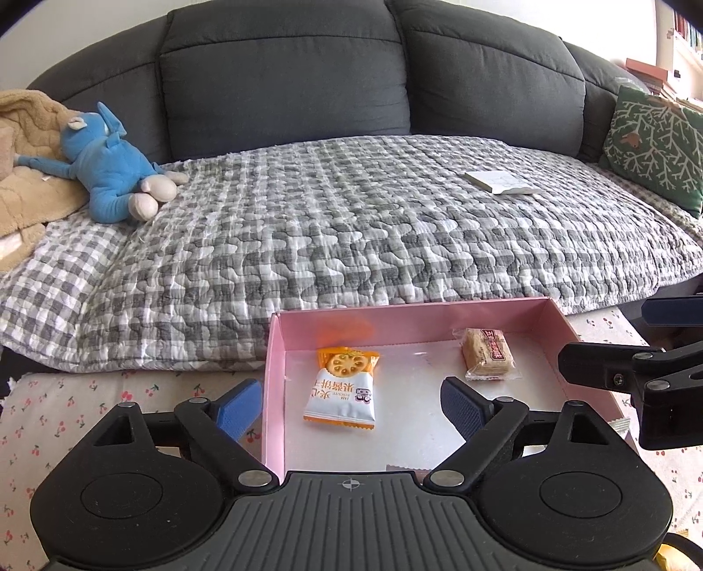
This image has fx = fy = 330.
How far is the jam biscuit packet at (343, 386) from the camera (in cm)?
23.9
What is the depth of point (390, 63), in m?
0.615
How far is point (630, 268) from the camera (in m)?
0.332
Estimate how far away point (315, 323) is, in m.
0.257
